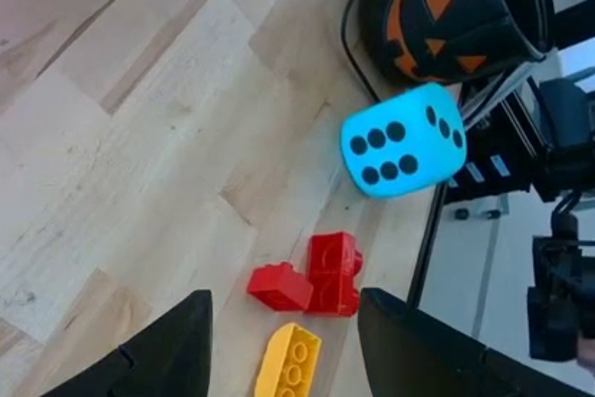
Q1. Seen from the camera, would moving leftward make the gripper's sideways miss of the teal die near (403,137) worse? Format: JSON
A1. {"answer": "yes"}

Q2. Would telling the robot to swing its gripper leftward in the camera frame send it away from it or toward it, with respect to the teal die near (403,137)? Format: JSON
A2. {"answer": "away from it"}

Q3. To move the bucket near (456,17) off the picture by the shortest route, should it be slid left or right? Format: JSON
A3. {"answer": "right"}

